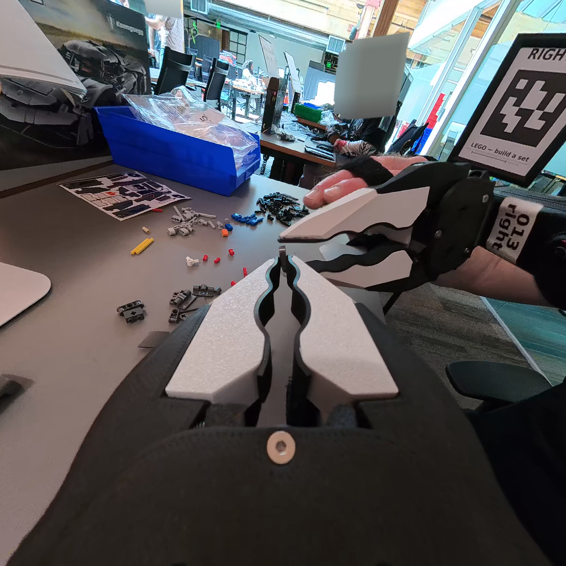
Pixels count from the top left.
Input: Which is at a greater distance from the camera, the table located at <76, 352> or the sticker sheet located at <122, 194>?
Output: sticker sheet
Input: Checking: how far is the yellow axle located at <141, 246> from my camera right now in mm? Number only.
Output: 329
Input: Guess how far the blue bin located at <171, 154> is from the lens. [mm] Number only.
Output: 488
